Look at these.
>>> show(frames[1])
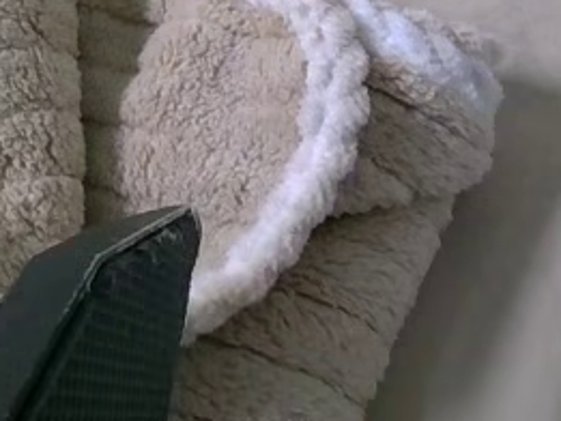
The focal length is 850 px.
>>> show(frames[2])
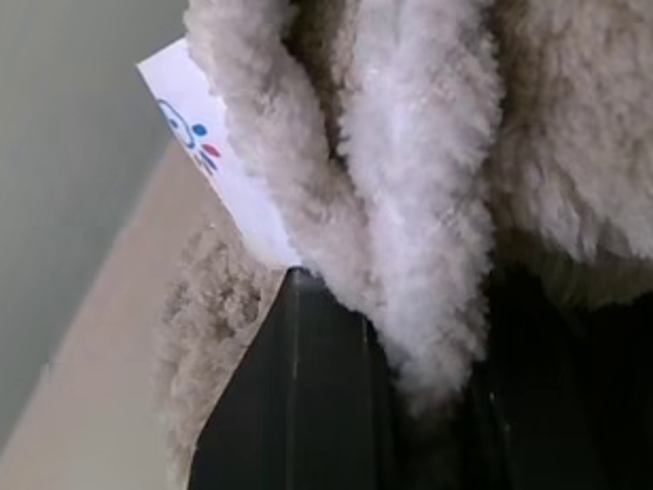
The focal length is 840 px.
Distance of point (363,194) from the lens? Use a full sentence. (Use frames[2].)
The image puts point (363,194) at a depth of 2.8 in.
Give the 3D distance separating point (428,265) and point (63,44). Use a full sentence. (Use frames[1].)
Going straight from point (428,265) to point (63,44) covers 3.2 in.
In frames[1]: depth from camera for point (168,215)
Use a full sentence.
Point (168,215) has a depth from the camera of 3.8 in.
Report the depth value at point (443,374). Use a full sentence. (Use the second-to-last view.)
Point (443,374) is at a depth of 6.0 in.
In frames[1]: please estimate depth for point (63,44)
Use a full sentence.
The depth of point (63,44) is 6.6 in.
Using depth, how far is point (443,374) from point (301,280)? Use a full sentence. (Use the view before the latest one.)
The straight-line distance between point (443,374) and point (301,280) is 1.3 in.
